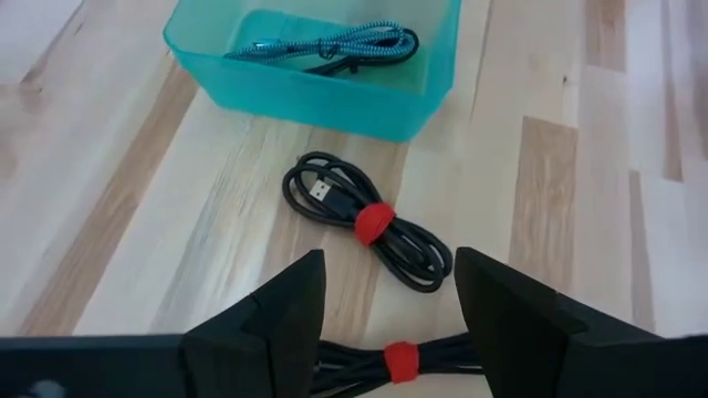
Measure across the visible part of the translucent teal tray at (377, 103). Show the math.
True size ≈ 17.5 cm
Edges: (188, 70), (453, 70)
Size in the image = 453 - 188 = 265 px
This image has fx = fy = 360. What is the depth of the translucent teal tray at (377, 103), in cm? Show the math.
Distance from the camera = focal length * true size / size in the image = 360 * 17.5 / 265 = 23.8 cm
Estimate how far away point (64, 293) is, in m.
0.223
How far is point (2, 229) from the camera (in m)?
0.235
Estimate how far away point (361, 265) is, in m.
0.243
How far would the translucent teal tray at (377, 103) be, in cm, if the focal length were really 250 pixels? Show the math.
Distance from the camera = focal length * true size / size in the image = 250 * 17.5 / 265 = 16.5 cm
